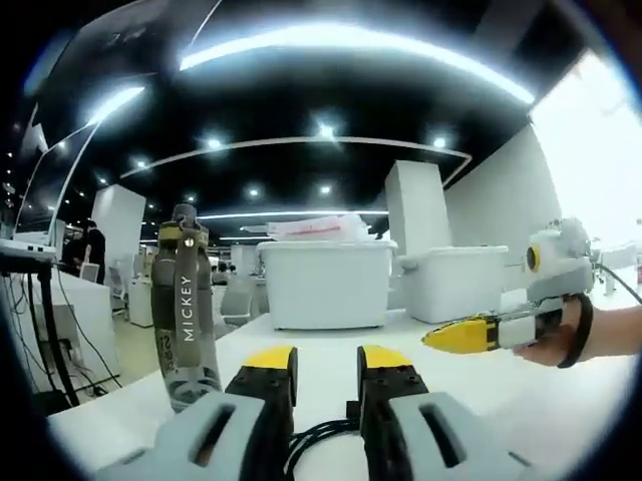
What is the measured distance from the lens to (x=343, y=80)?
72.45 inches

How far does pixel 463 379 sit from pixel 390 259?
491 millimetres

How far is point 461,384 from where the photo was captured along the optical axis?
0.695ft

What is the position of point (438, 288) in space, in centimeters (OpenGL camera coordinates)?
(34.5, -13.8, -58.9)

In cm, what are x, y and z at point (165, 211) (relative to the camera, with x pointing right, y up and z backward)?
(-431.1, 84.3, -431.5)

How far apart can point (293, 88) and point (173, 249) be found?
2.56 metres

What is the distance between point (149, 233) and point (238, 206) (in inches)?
108.41

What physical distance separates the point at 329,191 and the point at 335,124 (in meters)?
1.99

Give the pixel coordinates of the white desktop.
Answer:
(563, 402)

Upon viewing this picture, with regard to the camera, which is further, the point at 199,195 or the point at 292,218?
the point at 292,218

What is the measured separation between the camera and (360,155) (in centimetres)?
328.9

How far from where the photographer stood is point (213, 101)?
6.346ft

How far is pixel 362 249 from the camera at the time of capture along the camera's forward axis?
62.5 centimetres

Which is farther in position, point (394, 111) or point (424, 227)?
point (424, 227)

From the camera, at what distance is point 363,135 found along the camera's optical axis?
2784 millimetres

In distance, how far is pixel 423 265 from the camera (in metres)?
0.63

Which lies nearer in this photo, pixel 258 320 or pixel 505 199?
pixel 258 320

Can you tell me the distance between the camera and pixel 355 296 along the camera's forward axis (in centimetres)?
62.4
